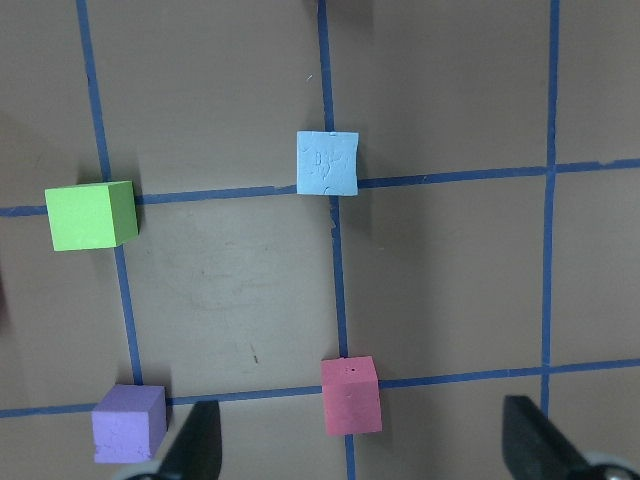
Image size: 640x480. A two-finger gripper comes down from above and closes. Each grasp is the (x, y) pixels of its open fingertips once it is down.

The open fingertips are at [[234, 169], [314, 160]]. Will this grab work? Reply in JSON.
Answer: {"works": false, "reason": "finger_hits_object"}

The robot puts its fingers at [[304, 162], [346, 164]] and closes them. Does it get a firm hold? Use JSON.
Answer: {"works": false, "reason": "too_narrow"}

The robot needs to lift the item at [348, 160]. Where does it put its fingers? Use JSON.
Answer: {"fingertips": [[287, 162], [363, 164]]}

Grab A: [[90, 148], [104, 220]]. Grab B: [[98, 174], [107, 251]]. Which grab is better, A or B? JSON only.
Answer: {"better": "B", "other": "finger_hits_object"}

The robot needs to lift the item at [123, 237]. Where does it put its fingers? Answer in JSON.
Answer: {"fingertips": [[90, 171], [102, 256]]}

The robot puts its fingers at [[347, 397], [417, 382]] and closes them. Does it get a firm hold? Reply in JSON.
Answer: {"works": false, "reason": "finger_hits_object"}

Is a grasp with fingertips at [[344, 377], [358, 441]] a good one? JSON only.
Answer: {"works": false, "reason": "finger_hits_object"}

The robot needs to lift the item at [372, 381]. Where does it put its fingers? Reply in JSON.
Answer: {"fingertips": [[314, 395], [384, 387]]}

